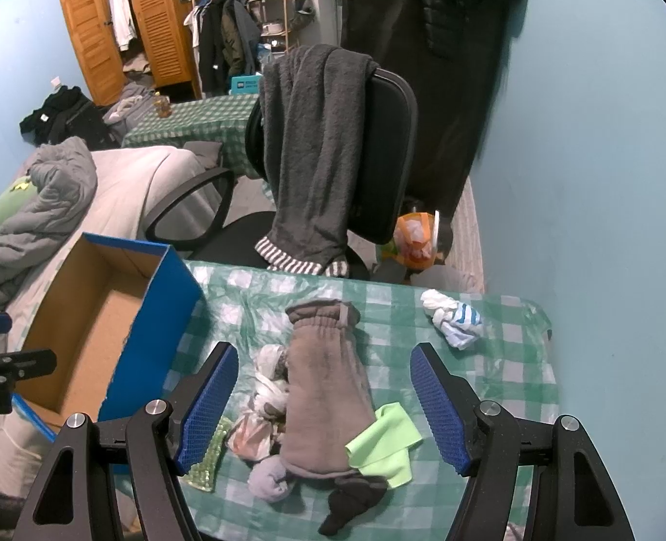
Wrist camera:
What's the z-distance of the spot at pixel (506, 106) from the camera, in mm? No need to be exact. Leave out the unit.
619
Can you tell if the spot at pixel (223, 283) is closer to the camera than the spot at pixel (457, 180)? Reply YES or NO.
YES
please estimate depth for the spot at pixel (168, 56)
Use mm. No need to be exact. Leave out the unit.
1616
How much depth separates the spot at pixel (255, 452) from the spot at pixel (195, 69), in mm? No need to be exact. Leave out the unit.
1484
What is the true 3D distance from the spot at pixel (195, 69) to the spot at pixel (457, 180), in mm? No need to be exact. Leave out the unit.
2102
